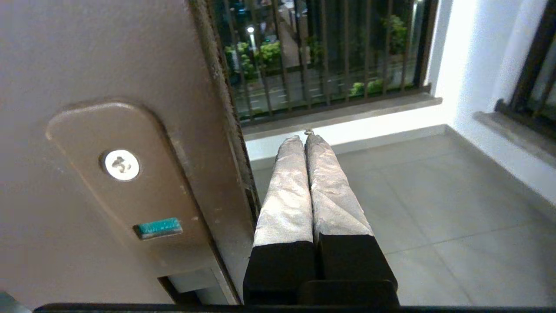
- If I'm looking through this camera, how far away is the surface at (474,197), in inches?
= 57.5
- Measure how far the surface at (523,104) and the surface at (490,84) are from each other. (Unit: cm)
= 19.8
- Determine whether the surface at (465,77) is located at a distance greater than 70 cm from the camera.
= yes
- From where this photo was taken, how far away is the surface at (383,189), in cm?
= 157.9
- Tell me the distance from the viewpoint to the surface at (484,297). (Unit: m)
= 1.074
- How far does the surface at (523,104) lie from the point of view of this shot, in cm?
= 147.7
